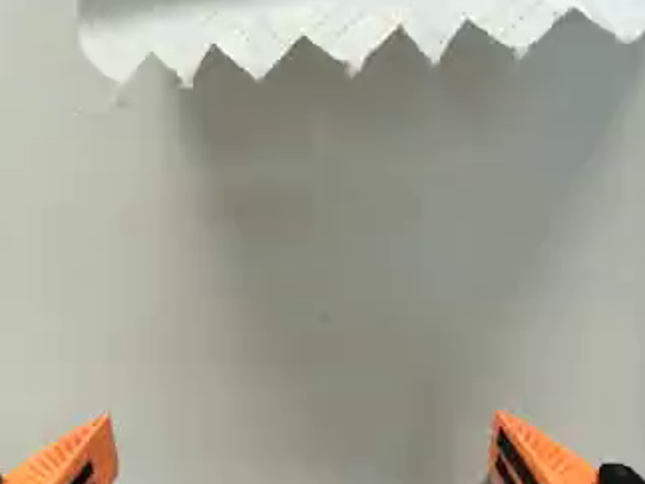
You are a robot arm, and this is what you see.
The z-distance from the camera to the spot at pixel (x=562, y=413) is 36.1 cm.
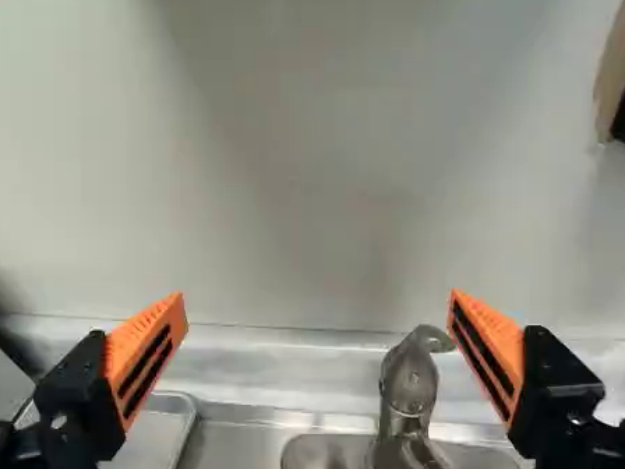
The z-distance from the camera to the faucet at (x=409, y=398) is 27.1 cm.
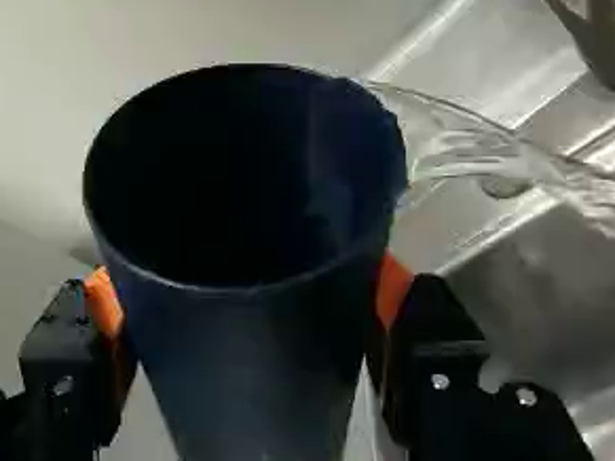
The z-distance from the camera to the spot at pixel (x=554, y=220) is 37.0 cm.
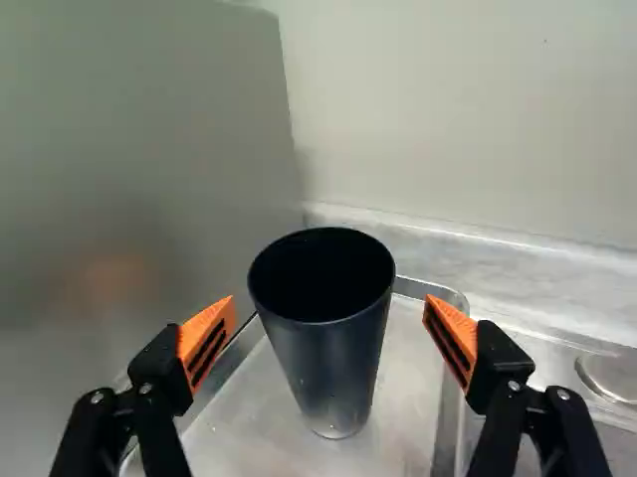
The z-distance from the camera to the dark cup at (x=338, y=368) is 13.3 cm.
